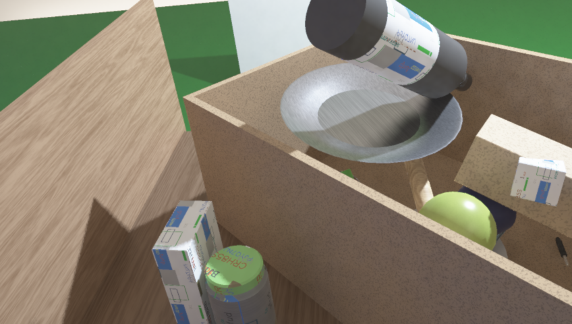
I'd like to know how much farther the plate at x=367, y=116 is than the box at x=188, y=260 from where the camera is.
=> 22.1 cm.
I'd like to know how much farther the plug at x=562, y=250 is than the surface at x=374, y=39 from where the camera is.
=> 11.1 cm.
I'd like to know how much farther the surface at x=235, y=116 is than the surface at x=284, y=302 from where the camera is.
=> 10.8 cm.
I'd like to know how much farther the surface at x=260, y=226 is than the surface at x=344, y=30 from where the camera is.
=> 14.6 cm.
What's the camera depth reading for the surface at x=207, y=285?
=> 53.6 cm.
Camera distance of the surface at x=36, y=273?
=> 58.5 cm.
